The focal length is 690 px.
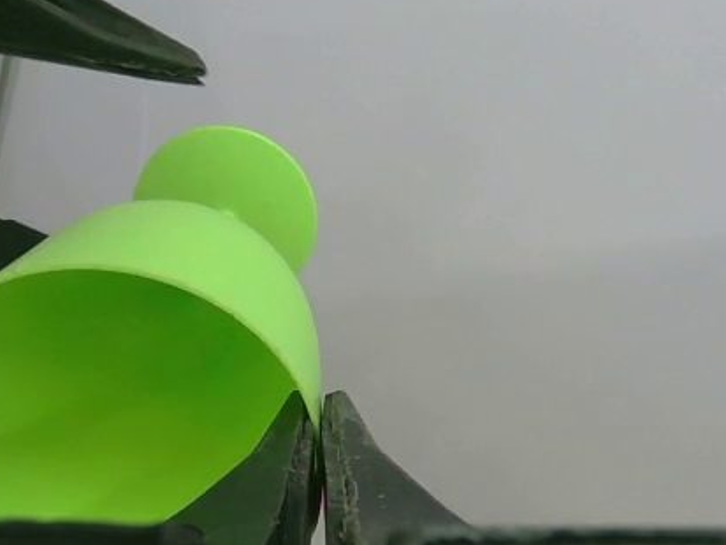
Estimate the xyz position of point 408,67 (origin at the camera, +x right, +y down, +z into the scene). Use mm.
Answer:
(34, -157, 543)

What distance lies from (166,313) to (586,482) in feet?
1.38

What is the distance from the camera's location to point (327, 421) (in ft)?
0.41

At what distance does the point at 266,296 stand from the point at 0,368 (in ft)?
0.21

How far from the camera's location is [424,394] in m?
0.56

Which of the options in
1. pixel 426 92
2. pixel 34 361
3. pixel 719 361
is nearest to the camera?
pixel 34 361

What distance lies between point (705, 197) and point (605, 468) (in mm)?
203

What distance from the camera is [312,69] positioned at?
22.73 inches

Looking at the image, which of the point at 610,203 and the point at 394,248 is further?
the point at 394,248

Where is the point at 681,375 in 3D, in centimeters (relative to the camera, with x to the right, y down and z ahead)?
(21.9, 7.1, 48.1)

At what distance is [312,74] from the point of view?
1.895ft

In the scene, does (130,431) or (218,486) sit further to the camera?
(130,431)

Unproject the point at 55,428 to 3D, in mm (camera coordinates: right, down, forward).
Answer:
(-74, 37, 159)

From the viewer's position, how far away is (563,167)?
0.50 metres

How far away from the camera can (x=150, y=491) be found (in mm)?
165

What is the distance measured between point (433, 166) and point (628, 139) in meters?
0.14

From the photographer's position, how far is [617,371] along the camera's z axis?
497mm

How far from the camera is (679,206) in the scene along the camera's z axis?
473 mm

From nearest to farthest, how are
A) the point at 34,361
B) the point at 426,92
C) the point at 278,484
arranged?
the point at 278,484 → the point at 34,361 → the point at 426,92

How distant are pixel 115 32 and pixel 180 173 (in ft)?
0.31

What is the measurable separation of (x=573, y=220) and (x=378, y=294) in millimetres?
163

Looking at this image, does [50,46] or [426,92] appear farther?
[426,92]

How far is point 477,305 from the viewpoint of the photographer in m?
0.54
